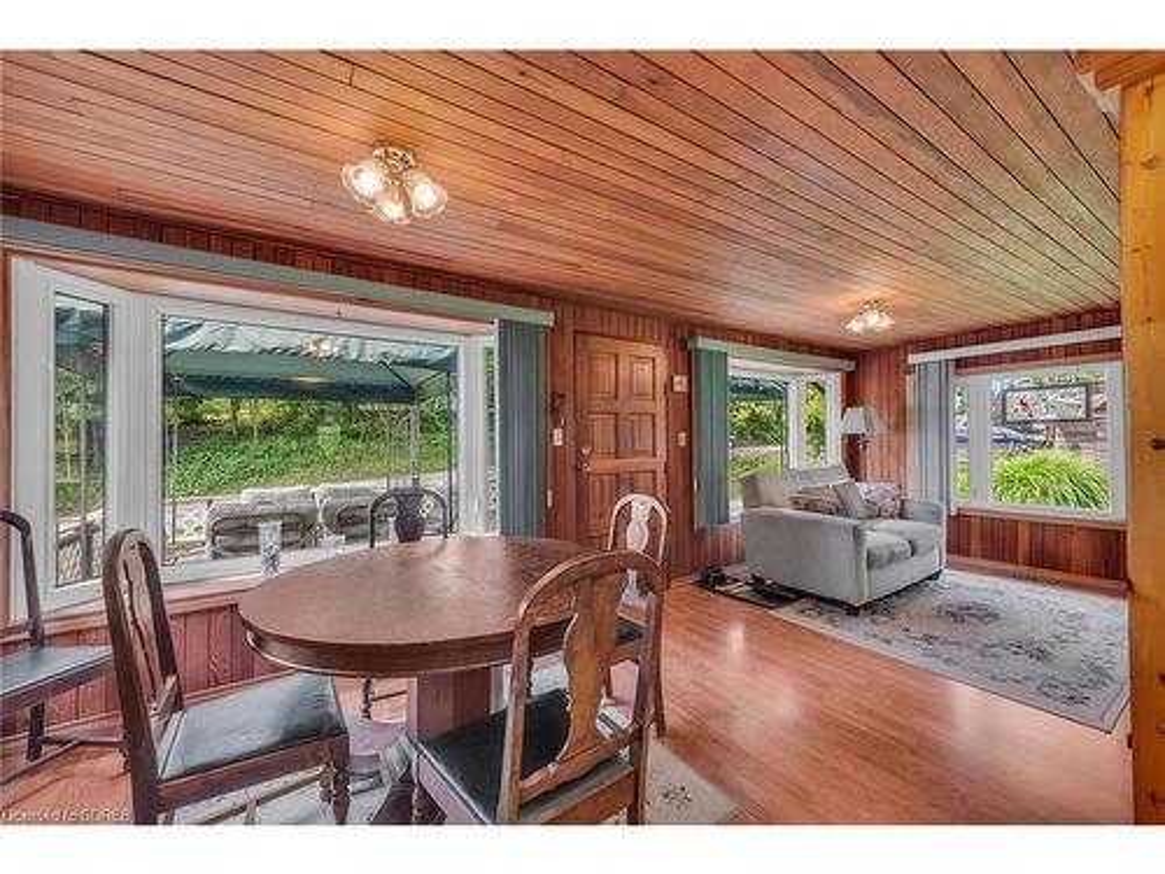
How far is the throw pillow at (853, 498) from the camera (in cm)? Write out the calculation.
Endpoints: (846, 481), (860, 519)
True size ~ 32.7 cm
Apparent size = sqrt((860 - 846)**2 + (519 - 481)**2) = 40 px
Focal length ~ 480 px
Distance = focal length * true size / apparent size = 480 * 32.7 / 40 = 392.4 cm
